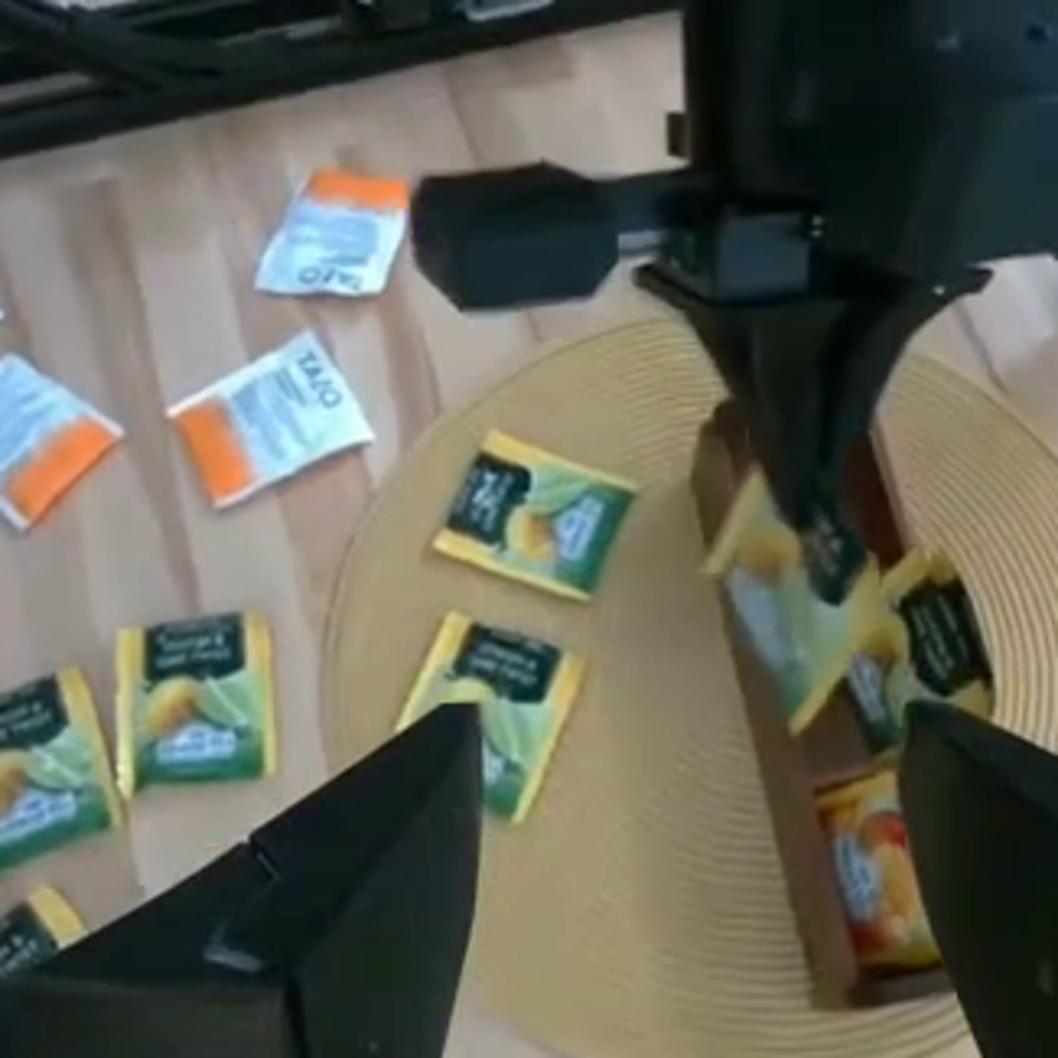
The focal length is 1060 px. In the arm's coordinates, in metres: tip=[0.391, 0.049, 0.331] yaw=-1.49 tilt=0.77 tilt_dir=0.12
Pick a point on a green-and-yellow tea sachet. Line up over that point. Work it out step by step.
Green-and-yellow tea sachet: pixel (493, 668)
Going straight down, the gripper lands at: (671, 967)
Error right in the picture ≈ -0.074 m
Error up in the picture ≈ 0.122 m
Picture right, in the arm's axes = (cos(yaw), sin(yaw)) = (cos(-1.49), sin(-1.49)) = (0.081, -0.997)
Picture up, in the arm's axes = (-sin(yaw), cos(yaw)) = (0.997, 0.081)
Move = error right · picture right + error up · picture up = -0.074 · (0.081, -0.997) + 0.122 · (0.997, 0.081) = (0.116, 0.084) m
New position = tip + move = (0.391, 0.049) + (0.116, 0.084) = (0.507, 0.133) m
Length of the move = √(0.116² + 0.084²) = 0.143 m
Lined up already (within 0.02 m)? 0.143 ≥ 0.02, so no
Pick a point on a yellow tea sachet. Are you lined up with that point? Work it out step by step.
Yellow tea sachet: pixel (196, 665)
Going straight down, the gripper lands at: (671, 967)
Error right in the picture ≈ -0.203 m
Error up in the picture ≈ 0.123 m
Picture right, in the arm's axes = (cos(yaw), sin(yaw)) = (cos(-1.49), sin(-1.49)) = (0.081, -0.997)
Picture up, in the arm's axes = (-sin(yaw), cos(yaw)) = (0.997, 0.081)
Move = error right · picture right + error up · picture up = -0.203 · (0.081, -0.997) + 0.123 · (0.997, 0.081) = (0.106, 0.212) m
New position = tip + move = (0.391, 0.049) + (0.106, 0.212) = (0.497, 0.261) m
Length of the move = √(0.106² + 0.212²) = 0.237 m
Lined up (within 0.02 m)? 0.237 ≥ 0.02, so no
